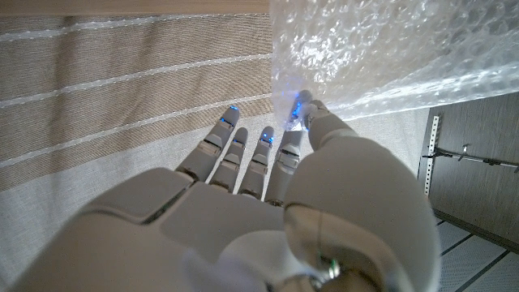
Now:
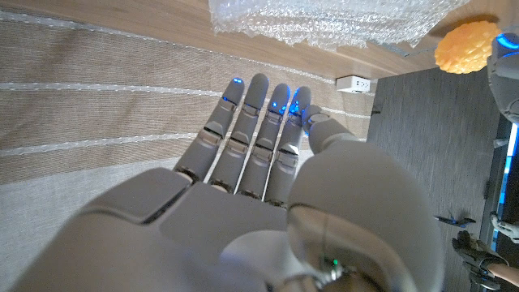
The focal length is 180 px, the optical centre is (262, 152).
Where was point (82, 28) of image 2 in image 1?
[158, 20]
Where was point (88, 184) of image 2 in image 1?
[180, 145]
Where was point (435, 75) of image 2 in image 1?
out of view
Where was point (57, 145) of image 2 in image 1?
[158, 117]
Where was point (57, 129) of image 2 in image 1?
[156, 105]
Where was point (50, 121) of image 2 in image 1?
[151, 99]
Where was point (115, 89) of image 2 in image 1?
[187, 67]
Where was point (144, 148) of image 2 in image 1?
[213, 114]
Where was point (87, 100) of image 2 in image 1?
[170, 79]
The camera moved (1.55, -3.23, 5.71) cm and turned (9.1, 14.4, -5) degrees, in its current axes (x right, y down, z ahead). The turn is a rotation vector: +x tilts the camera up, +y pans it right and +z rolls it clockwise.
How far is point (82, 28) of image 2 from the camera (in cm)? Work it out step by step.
In image 1: (158, 20)
Lens distortion: small, but non-square pixels can throw off triangulation
Estimated depth ≈ 35.7 cm
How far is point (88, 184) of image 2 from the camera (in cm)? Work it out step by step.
In image 1: (180, 145)
Lens distortion: small
Without the rotation = (180, 145) rotated by (-9.1, -14.4, 5) degrees = (116, 164)
Shift in x = 116 - 88 = 28 px
Pixels from centre = 116 - 262 = -146 px
Depth = (focal length · move right - pixels from centre · move ahead) / shift = (180 · 1.55 - (-146) · 5.71) / 28 = (279 - (-833.66)) / 28 = 1112.66 / 28 = 39.7 cm
